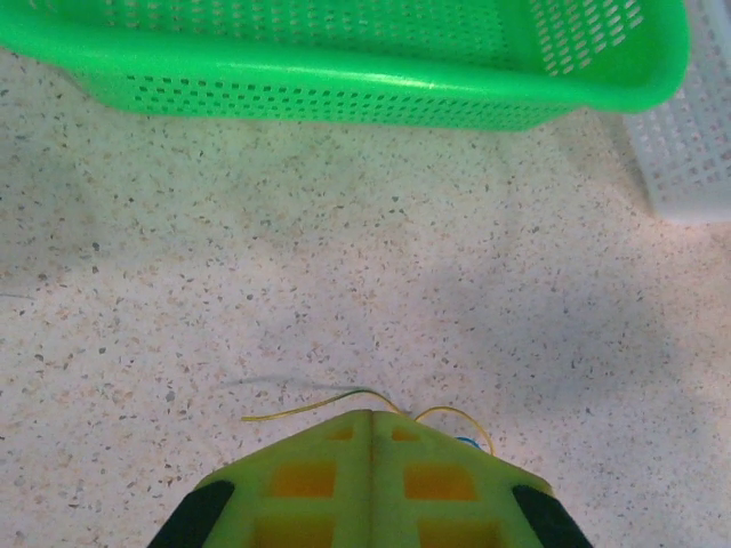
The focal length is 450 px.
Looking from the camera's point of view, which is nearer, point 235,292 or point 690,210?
point 235,292

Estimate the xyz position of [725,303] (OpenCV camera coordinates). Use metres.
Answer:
(0.300, 0.025, 0.366)

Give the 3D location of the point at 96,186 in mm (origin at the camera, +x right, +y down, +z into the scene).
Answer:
(-139, -45, 228)

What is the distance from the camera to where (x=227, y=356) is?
23.1cm

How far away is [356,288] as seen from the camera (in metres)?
0.262

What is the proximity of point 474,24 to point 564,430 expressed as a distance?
0.981 ft

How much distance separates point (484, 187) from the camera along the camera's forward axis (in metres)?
0.309

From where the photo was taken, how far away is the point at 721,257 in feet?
1.237

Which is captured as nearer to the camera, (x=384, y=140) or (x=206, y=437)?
(x=206, y=437)

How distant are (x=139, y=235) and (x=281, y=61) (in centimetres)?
12.2

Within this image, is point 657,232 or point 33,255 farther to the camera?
point 657,232

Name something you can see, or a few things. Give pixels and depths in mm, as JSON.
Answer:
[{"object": "green basket", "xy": [343, 79], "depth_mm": 177}]

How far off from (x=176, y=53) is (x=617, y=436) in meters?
0.337

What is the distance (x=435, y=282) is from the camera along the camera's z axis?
0.280m

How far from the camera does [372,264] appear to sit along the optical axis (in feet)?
0.882

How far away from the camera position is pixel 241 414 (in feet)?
0.744

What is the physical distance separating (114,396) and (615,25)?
36.8 cm

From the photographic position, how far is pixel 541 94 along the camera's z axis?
0.212 meters
